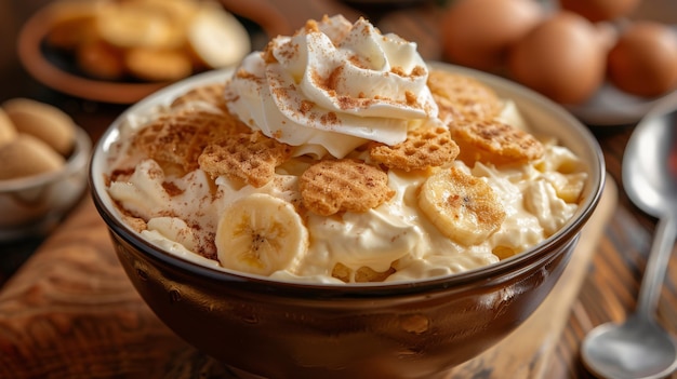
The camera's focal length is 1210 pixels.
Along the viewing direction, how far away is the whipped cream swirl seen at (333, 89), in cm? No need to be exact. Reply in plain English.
I'd say 39 centimeters.
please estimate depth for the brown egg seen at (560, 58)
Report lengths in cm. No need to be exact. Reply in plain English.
The camera is 60 centimeters from the brown egg seen at (560, 58).
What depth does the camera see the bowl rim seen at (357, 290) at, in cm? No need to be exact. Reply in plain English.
I'd estimate 34 centimeters.
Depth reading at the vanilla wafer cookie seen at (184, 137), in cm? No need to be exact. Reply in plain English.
Roughly 40 centimeters.
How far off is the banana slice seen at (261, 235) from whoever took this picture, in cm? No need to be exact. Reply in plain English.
It's about 36 centimeters away.
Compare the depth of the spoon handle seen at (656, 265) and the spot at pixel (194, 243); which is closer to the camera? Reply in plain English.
The spot at pixel (194, 243) is the nearer one.
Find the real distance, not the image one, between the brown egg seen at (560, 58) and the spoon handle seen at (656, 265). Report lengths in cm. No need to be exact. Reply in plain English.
Around 15 centimeters, point to point.
